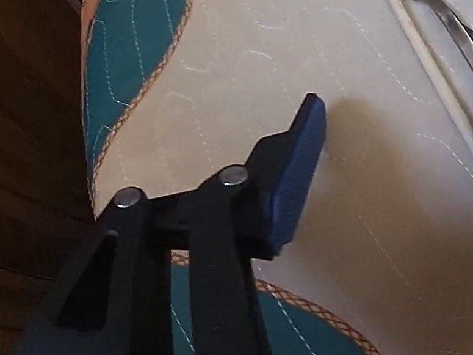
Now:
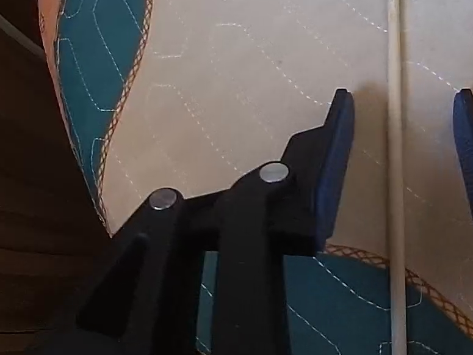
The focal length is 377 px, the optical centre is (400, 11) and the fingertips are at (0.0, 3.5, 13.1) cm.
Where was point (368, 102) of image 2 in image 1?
[379, 164]
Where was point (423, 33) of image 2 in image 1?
[456, 108]
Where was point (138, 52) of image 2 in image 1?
[165, 56]
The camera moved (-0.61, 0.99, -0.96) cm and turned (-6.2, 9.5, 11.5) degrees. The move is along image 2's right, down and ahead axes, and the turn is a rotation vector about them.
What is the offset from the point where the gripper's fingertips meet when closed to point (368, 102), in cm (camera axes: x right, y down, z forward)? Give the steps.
Same point in image 1: (379, 164)
Lens distortion: too large to triangulate
Depth: about 12.9 cm
Right of the camera = (x - centre x) * depth / focal length = (368 - 400) * 12.9 / 377 = -1.1 cm
Down from the camera = (y - centre y) * depth / focal length = (102 - 11) * 12.9 / 377 = 3.1 cm
Offset = (right, down, depth) - fingertips = (-1.1, 3.1, 12.9) - (0.0, 3.5, 13.1) = (-1.1, -0.4, -0.2) cm
Is that point where the fingertips would close? yes
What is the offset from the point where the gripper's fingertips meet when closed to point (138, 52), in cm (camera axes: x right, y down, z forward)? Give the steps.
Same point in image 1: (165, 56)
Lens distortion: too large to triangulate
Depth: about 13.5 cm
Right of the camera: about -11.4 cm
Down from the camera: about 1.8 cm
Offset = (right, down, depth) - fingertips = (-11.4, 1.8, 13.5) - (0.0, 3.5, 13.1) = (-11.4, -1.7, 0.4) cm
Is that point where the fingertips would close? no
